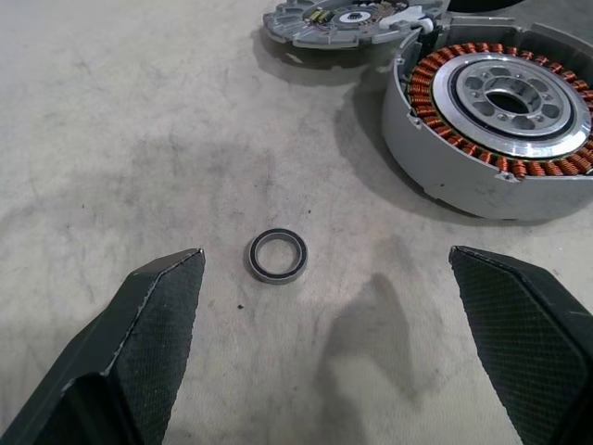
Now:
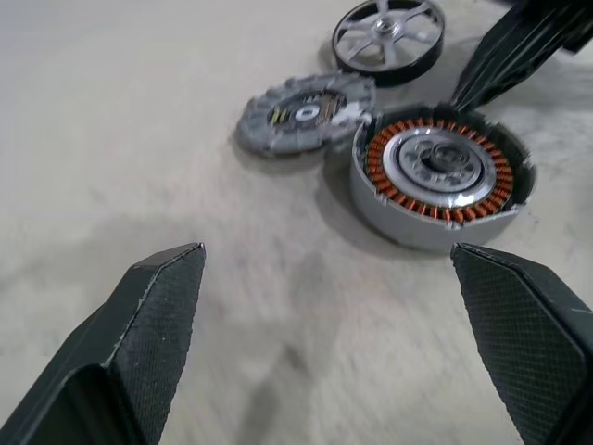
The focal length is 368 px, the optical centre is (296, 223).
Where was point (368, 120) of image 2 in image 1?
[428, 26]
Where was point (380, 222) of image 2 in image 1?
[407, 158]
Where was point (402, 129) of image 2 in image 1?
[472, 51]
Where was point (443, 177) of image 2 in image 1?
[512, 116]
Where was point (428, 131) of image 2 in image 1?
[507, 58]
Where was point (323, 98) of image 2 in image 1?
[380, 5]
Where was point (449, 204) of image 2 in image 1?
[512, 150]
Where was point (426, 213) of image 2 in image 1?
[475, 155]
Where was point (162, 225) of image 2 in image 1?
[141, 108]
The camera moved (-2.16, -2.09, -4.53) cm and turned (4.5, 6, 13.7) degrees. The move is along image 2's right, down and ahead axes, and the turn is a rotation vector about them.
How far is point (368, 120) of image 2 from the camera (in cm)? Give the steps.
In image 1: (428, 26)
Lens distortion: small
With the camera's turn undone = (428, 26) rotated by (-4.5, -6, -13.7) degrees = (339, 46)
Disparity in y = 46 - 120 = -74 px
Pixels from centre = 46 - 223 = -177 px
Depth = (focal length * move down - pixels from centre * move ahead) / disparity = (368 * (-2.09) - (-177) * (-4.53)) / (-74) = (-769.12 - 801.81) / (-74) = -1570.93 / (-74) = 21.2 cm
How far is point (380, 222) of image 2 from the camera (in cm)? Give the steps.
In image 1: (407, 158)
Lens distortion: small
With the camera's turn undone = (407, 158) rotated by (-4.5, -6, -13.7) degrees = (351, 169)
Disparity in y = 169 - 222 = -53 px
Pixels from centre = 169 - 223 = -54 px
Depth = (focal length * move down - pixels from centre * move ahead) / disparity = (368 * (-2.09) - (-54) * (-4.53)) / (-53) = (-769.12 - 244.62) / (-53) = -1013.74 / (-53) = 19.1 cm
